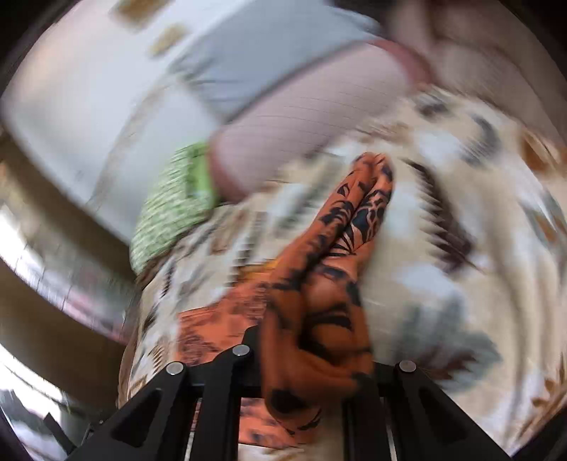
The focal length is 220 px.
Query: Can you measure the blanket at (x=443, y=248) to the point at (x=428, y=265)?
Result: 3.0 centimetres
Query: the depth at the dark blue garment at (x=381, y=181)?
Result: not in the image
